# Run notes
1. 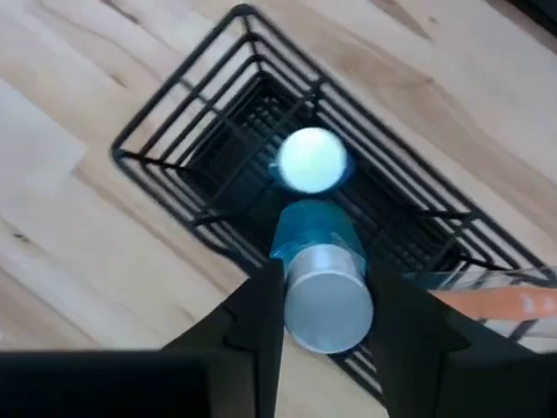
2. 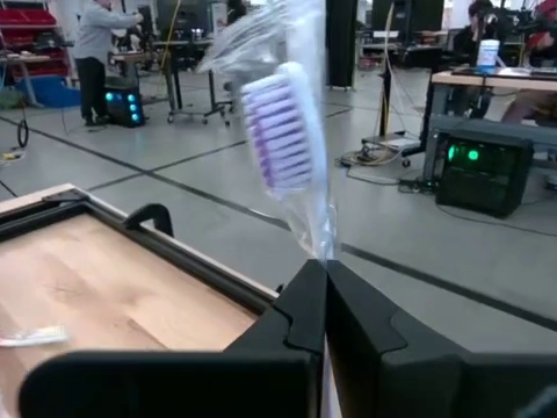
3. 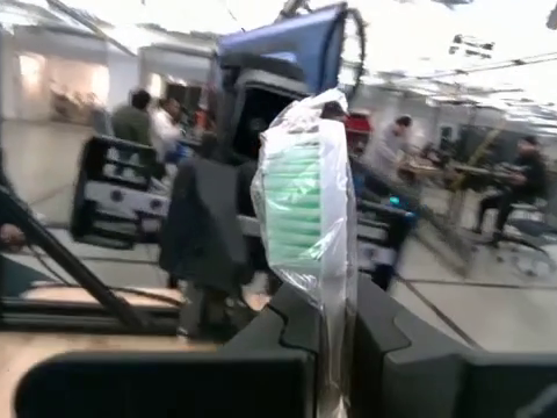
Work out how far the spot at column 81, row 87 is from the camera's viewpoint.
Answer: Approximately 476.7 cm.
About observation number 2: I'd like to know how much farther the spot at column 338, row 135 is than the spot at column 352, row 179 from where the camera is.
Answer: About 103.9 cm further away.
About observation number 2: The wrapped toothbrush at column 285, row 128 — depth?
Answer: Roughly 9.9 cm from the viewpoint.
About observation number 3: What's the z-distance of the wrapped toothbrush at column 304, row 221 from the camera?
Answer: 7.3 cm from the camera.
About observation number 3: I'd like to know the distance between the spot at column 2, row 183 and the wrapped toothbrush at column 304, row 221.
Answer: Roughly 64.4 cm.
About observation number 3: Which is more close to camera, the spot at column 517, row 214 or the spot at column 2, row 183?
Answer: That would be the spot at column 2, row 183.
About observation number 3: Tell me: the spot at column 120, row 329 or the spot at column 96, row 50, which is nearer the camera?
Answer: It looks like the spot at column 120, row 329 is nearer.
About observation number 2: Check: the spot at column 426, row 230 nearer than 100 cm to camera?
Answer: No
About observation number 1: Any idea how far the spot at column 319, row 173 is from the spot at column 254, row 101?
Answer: About 11.7 cm, straight-line.
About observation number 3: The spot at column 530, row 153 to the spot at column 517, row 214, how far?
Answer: Around 74.1 cm.
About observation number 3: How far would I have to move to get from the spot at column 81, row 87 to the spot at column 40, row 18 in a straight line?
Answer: Close to 87.3 cm.
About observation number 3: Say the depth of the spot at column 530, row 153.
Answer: That's 421.1 cm.
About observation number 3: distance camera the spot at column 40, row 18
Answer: Its depth is about 452.8 cm.
